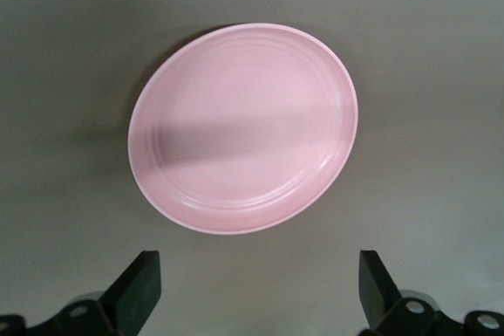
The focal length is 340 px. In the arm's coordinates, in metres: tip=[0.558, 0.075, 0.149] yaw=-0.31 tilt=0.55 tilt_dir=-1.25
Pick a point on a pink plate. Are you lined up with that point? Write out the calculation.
Pink plate: pixel (243, 127)
Going straight down, the gripper lands at: (207, 122)
Error right in the image ≈ 0.030 m
Error up in the image ≈ -0.010 m
Image right, in the arm's axes = (cos(yaw), sin(yaw)) = (cos(-0.31), sin(-0.31)) = (0.952, -0.305)
Image up, in the arm's axes = (-sin(yaw), cos(yaw)) = (0.305, 0.952)
Move = error right · image right + error up · image up = 0.030 · (0.952, -0.305) + (-0.010) · (0.305, 0.952) = (0.026, -0.019) m
Goal = tip + move = (0.558, 0.075) + (0.026, -0.019) = (0.584, 0.056) m
Length of the move = √(0.026² + (-0.019)²) = 0.032 m
Lined up (within 0.02 m)? 0.032 ≥ 0.02, so no
